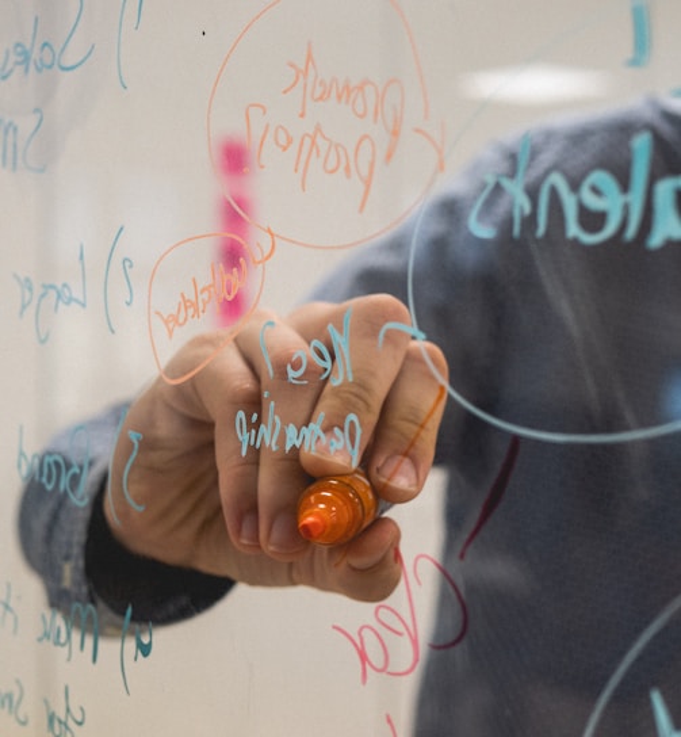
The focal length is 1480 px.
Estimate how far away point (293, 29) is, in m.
0.397
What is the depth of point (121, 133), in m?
0.459
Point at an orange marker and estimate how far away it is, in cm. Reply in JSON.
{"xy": [337, 508], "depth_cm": 36.8}
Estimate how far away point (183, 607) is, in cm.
43.8
